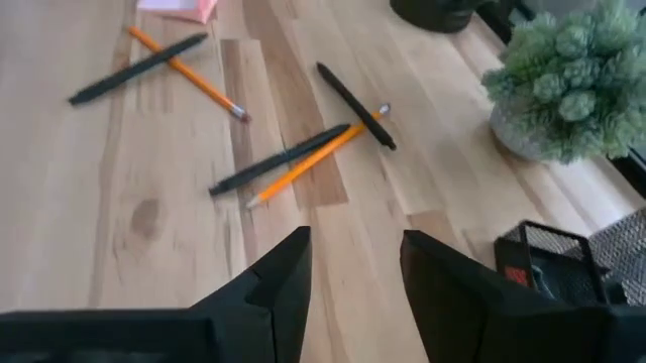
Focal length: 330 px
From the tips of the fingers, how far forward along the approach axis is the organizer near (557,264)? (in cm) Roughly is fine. About 12 cm along the axis.
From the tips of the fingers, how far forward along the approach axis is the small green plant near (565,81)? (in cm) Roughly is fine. About 16 cm along the axis.
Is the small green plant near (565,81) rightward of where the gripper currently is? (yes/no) Yes.
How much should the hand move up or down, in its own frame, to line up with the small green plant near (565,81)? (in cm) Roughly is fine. Shift 4 cm up.
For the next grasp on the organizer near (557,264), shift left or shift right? right
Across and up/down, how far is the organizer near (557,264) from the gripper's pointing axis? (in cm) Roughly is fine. You'd move 17 cm right and 10 cm down.
